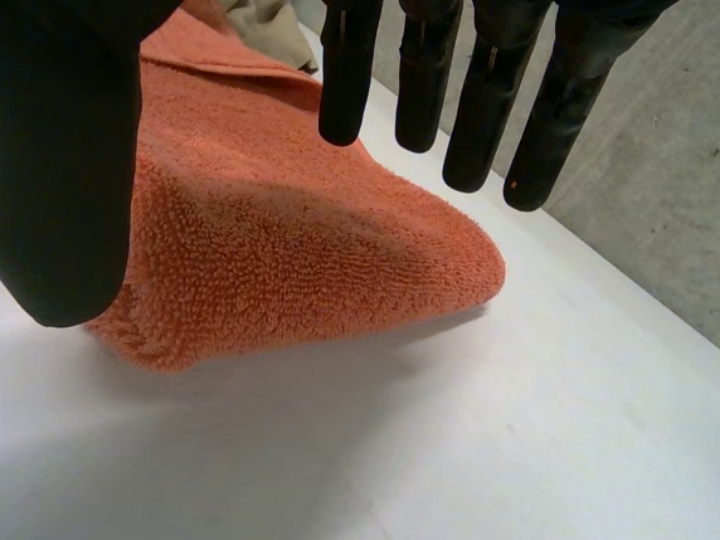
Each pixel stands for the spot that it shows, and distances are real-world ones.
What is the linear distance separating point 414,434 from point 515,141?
0.557 meters

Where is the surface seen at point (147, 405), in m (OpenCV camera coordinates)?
(-0.056, 0.036, 0.129)

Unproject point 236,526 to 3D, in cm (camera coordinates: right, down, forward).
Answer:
(-2.9, 6.1, 11.6)

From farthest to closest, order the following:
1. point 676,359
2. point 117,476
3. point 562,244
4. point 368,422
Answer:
point 562,244 → point 676,359 → point 368,422 → point 117,476

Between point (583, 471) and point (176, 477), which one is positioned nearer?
point (176, 477)

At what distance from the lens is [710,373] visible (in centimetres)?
42.9

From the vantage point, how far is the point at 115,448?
0.116 metres

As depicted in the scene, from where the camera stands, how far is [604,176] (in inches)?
23.32

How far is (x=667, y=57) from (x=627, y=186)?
0.141 metres

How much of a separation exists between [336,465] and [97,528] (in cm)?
6.5

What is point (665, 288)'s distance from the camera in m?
0.566

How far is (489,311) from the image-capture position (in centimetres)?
27.8

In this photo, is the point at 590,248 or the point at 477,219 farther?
the point at 590,248

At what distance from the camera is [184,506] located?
11.3cm

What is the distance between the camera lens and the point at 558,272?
42.2 centimetres

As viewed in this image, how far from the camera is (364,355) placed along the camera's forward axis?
7.48 inches

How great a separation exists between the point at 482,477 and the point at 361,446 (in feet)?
0.158

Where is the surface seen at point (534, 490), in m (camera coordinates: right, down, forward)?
(0.063, 0.080, 0.181)

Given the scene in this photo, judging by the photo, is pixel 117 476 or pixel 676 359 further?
pixel 676 359

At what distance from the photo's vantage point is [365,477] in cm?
14.6

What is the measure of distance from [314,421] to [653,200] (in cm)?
55.0

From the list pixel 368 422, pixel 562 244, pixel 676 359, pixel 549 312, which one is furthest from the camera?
pixel 562 244
